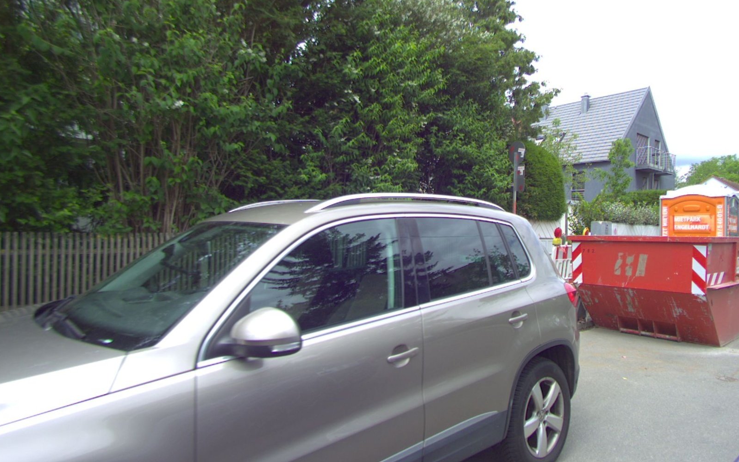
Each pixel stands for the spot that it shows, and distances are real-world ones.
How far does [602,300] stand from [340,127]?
4.51 metres

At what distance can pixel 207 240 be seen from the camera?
230 centimetres

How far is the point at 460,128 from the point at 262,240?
6.50m

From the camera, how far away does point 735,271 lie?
19.5ft

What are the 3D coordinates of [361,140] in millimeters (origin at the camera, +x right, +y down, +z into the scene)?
(-114, -1302, 6861)

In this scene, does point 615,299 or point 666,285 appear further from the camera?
point 615,299

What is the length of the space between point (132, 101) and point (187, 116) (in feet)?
1.82

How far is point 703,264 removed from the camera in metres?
5.41

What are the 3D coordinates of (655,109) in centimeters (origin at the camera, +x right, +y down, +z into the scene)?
(2040, -834, 3173)

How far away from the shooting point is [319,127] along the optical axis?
610 centimetres

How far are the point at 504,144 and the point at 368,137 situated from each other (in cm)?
337

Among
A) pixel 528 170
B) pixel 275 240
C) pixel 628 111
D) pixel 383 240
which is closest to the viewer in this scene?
pixel 275 240

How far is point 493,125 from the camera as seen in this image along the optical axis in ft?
27.8

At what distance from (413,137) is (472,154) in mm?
1374

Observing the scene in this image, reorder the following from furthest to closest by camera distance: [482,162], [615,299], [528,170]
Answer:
[528,170] → [482,162] → [615,299]

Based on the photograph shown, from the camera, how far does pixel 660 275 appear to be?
580 cm

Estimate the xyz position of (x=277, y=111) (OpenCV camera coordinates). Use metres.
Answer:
(-1.15, -1.46, 5.83)

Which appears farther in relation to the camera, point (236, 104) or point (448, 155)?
point (448, 155)

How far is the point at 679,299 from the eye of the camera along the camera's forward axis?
5.73m

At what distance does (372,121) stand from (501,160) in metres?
2.63

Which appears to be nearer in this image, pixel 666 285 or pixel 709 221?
pixel 666 285

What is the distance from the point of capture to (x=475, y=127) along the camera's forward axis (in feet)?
26.0

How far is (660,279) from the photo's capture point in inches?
229
